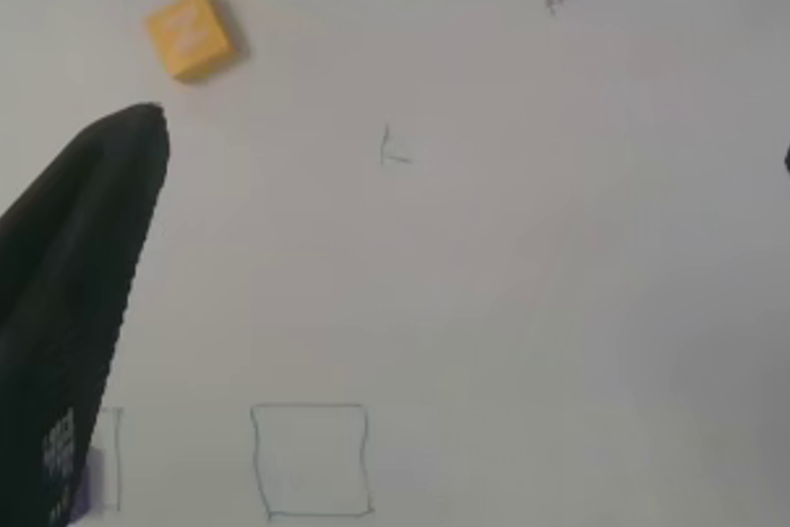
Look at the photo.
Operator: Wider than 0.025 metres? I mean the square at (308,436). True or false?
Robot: true
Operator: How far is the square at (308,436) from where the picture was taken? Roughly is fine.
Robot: 36 centimetres
